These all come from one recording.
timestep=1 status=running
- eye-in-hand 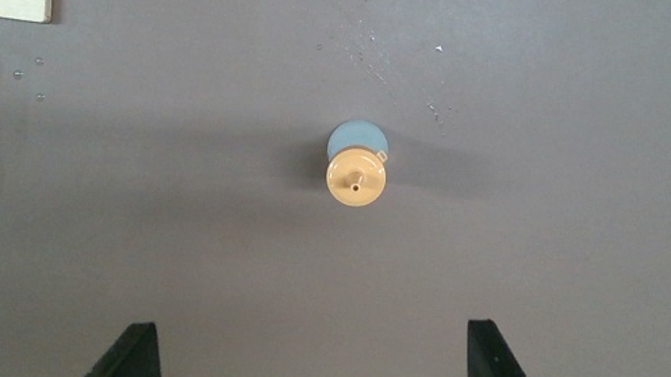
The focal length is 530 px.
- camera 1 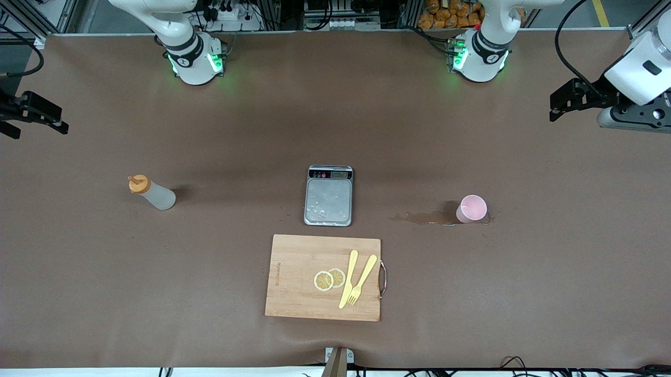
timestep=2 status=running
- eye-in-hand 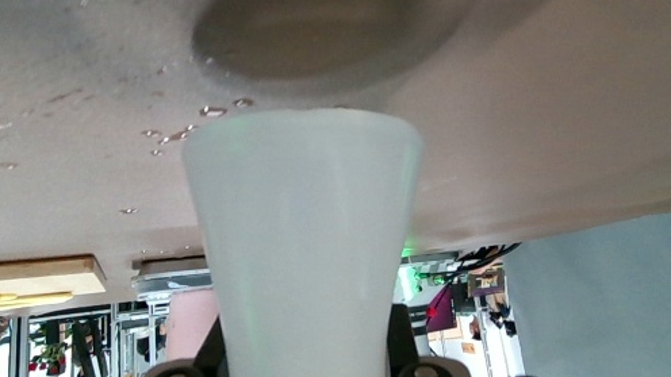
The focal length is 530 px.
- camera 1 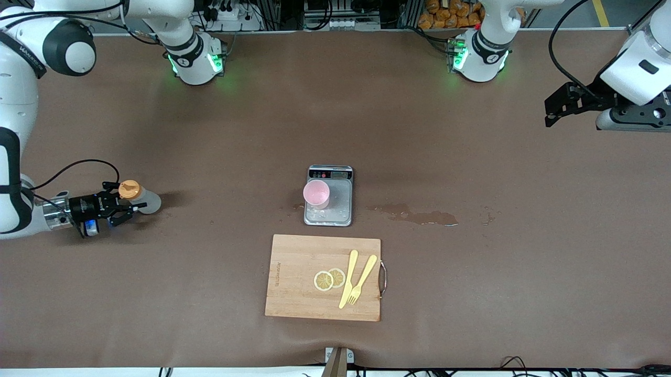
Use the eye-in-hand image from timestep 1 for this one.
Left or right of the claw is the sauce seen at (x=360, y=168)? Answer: right
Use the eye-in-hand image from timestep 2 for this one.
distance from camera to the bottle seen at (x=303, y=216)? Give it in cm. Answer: 12.2 centimetres
